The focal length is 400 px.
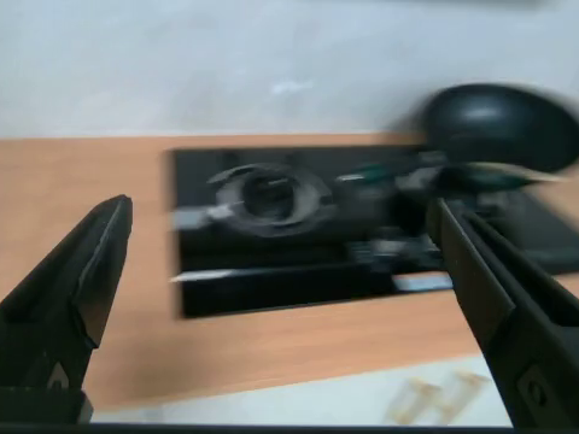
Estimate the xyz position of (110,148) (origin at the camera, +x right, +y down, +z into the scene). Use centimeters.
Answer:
(-34.1, -13.0, 71.5)

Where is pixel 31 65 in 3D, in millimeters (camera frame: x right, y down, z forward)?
(-476, -281, 678)

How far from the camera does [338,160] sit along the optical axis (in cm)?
80.3

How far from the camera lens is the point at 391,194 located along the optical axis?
736 millimetres

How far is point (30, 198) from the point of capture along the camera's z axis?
0.581 metres

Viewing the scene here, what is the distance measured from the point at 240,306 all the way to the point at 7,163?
1.611 ft

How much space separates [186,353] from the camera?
0.447 m

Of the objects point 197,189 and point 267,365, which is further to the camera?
point 197,189

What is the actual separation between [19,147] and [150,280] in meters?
0.406

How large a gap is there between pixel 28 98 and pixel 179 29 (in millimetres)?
324

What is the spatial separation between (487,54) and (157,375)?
2.998 ft

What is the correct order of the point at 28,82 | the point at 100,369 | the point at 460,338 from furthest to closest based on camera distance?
the point at 28,82
the point at 460,338
the point at 100,369

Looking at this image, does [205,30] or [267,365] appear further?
[205,30]

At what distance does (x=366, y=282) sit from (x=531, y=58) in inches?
28.49

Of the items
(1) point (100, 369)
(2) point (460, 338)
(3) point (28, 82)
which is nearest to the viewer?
(1) point (100, 369)

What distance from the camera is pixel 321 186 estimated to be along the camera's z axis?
2.387 feet

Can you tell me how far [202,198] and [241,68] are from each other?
30.7 cm

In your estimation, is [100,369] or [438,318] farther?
[438,318]

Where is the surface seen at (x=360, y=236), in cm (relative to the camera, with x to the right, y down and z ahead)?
(11.0, 3.1, 63.7)

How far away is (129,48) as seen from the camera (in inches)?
27.88

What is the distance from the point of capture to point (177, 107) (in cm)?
81.5

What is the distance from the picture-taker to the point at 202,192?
2.186 ft

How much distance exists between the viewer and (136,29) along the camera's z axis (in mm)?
690
